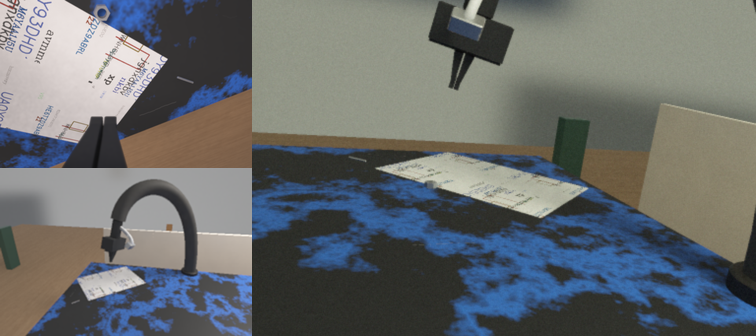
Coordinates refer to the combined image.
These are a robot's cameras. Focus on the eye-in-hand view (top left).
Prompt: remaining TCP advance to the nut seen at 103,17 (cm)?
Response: That'd be 14.0 centimeters.

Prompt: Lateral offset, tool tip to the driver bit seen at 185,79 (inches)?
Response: 4.5 inches to the right or so.

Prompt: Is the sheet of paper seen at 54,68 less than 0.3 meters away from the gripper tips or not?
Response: Yes

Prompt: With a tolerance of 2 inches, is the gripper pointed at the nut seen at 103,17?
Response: Yes

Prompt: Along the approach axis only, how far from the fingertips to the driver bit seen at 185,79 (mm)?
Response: Roughly 179 millimeters ahead of the tips.

